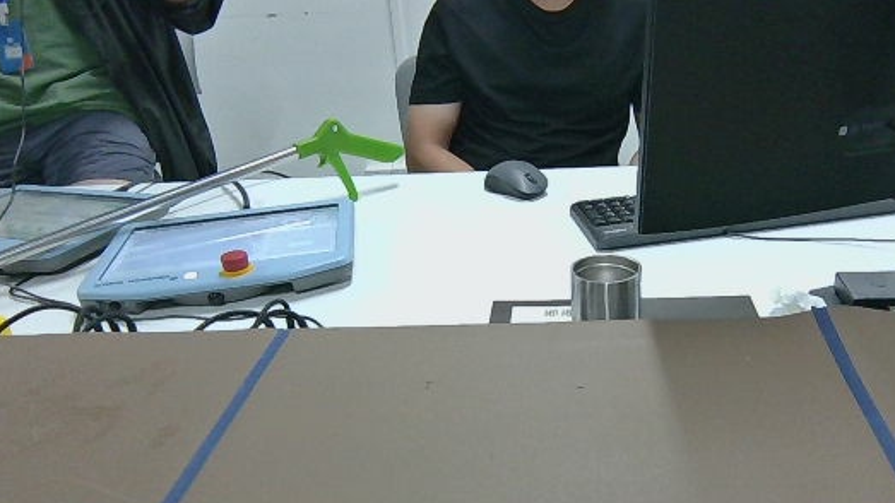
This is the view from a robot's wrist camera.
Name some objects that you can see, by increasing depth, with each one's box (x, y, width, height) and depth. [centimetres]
1. silver metal cup: [572, 255, 70, 67], 61.4 cm
2. crumpled white tissue: [770, 289, 55, 28], 75.0 cm
3. black keyboard: [570, 195, 156, 55], 99.2 cm
4. black computer mouse: [484, 159, 64, 41], 114.3 cm

